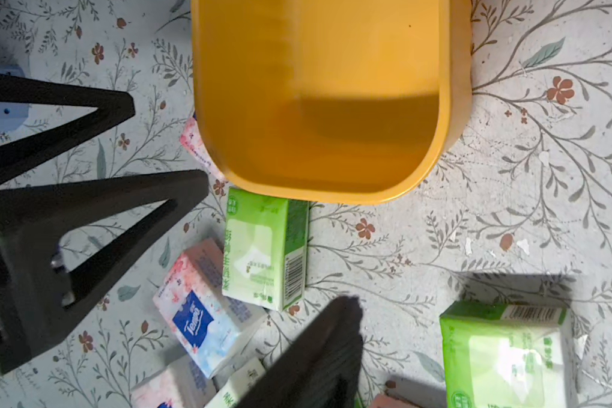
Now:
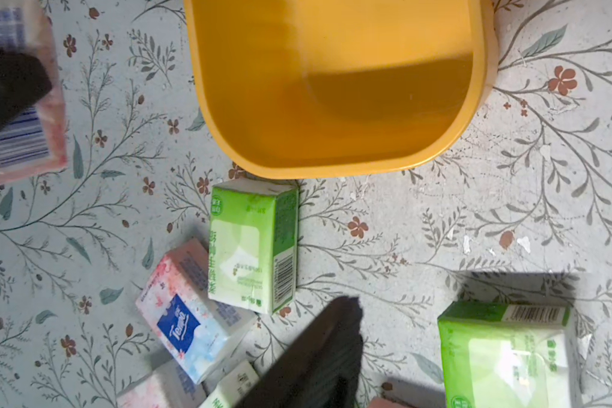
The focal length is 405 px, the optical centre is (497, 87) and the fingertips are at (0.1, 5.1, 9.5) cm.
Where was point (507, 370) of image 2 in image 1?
[505, 367]
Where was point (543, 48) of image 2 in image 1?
[543, 59]
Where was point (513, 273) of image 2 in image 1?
[512, 275]
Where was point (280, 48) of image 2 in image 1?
[277, 68]
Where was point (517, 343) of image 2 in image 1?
[515, 341]
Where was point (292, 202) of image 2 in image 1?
[303, 204]
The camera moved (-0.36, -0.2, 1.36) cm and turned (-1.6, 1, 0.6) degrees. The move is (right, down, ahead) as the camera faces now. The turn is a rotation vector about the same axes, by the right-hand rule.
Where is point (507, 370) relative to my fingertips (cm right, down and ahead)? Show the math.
Match in image 1: (505, 367)
Lens distortion: small
With the camera's turn undone = (505, 367) rotated by (1.6, -1, -0.6) degrees = (501, 350)
Disparity in y = 350 - 370 = -20 px
Pixels from centre = 350 - 87 = 263 px
Depth = (focal length * move down - pixels from centre * move ahead) / disparity = (405 * (-0.2) - 263 * 1.36) / (-20) = (-81 - 357.68) / (-20) = -438.68 / (-20) = 21.9 cm
Right of the camera: about 0.6 cm
Down from the camera: about 14.3 cm
From the fingertips = (right, down, depth) - fingertips = (0.6, 14.3, 21.9) - (0.1, 5.1, 9.5) = (0.5, 9.2, 12.4) cm
Would the fingertips close on that exact spot? no
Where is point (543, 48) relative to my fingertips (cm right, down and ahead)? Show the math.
Match in image 1: (543, 59)
Lens distortion: small
With the camera's turn undone = (543, 59) rotated by (1.6, -1, -0.6) degrees = (536, 47)
Disparity in x = 536 - 543 = -7 px, too small to triangulate
Depth by eye: about 23.3 cm
Right of the camera: about 2.7 cm
Down from the camera: about -2.1 cm
From the fingertips = (right, down, depth) - fingertips = (2.7, -2.1, 23.3) - (0.1, 5.1, 9.5) = (2.6, -7.2, 13.8) cm
Would the fingertips close on that exact spot? no
